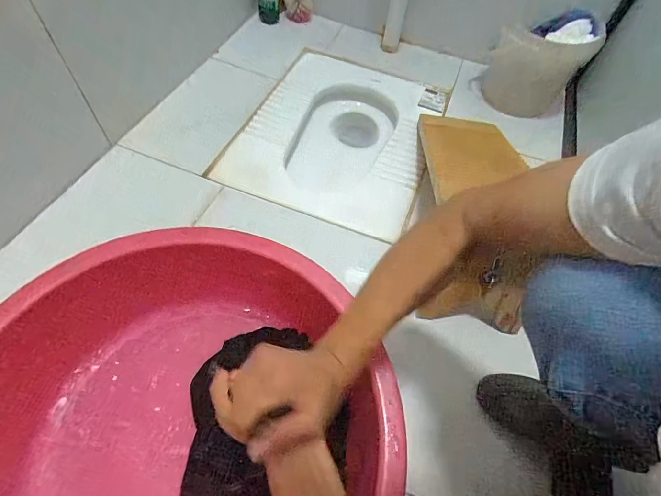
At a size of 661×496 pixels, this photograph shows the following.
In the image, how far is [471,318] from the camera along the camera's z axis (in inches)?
25.86

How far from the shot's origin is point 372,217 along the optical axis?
933 millimetres

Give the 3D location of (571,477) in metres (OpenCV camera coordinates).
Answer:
(0.331, 0.314, 0.498)

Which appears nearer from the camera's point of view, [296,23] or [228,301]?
[228,301]

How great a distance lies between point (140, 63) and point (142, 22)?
14.7cm

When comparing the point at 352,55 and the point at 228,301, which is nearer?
the point at 228,301

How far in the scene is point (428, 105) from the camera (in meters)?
1.05

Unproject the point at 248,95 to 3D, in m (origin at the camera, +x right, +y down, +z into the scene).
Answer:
(-0.257, -0.478, 1.133)

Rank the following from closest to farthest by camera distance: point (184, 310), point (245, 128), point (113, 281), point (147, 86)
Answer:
point (113, 281) → point (184, 310) → point (245, 128) → point (147, 86)

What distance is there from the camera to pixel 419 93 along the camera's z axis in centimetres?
104.7

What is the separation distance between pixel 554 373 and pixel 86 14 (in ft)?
5.46

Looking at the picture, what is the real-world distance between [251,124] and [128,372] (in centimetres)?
62.9

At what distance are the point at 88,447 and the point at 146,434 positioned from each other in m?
0.07

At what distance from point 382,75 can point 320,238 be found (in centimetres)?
56.8

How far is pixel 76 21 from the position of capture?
1.27m

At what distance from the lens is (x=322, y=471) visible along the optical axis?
291 millimetres

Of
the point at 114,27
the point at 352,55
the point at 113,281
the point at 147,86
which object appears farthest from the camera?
the point at 147,86

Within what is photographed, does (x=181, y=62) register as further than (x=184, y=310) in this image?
Yes

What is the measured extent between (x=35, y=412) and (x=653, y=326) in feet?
2.29

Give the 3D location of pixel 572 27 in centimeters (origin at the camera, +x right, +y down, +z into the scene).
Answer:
(61.4, -56.1, 92.0)

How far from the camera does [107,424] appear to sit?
0.52 metres

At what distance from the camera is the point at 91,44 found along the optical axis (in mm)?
1356

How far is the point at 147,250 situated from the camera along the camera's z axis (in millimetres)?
529
